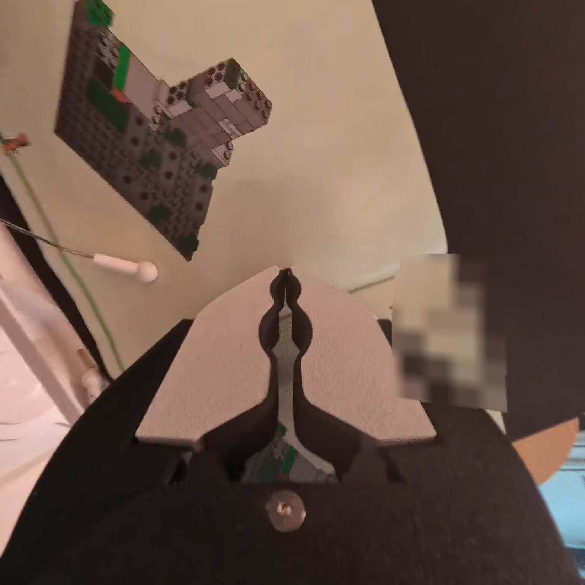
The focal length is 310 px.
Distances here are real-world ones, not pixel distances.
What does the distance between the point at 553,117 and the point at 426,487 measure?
15.6cm

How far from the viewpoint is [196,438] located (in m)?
0.063

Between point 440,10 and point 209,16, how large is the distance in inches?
3.66

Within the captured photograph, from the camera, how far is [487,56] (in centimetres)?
12.8

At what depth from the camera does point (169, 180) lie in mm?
143

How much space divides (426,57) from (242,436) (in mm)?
156

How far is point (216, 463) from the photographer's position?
5.9cm

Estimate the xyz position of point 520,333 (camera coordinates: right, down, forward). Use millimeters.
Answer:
(108, 19, 152)

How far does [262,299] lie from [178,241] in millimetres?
68

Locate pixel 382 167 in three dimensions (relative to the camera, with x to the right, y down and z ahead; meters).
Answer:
(0.039, -0.054, 0.137)

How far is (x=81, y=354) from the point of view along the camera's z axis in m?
0.161

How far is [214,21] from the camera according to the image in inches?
5.03

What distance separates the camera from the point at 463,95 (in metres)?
0.132

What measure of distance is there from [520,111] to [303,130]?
9.0cm

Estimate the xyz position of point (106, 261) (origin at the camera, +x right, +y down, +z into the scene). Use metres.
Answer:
(-0.086, -0.014, 0.143)

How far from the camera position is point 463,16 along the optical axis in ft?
0.414

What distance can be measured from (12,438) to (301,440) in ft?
0.977

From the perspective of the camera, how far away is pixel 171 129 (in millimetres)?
138
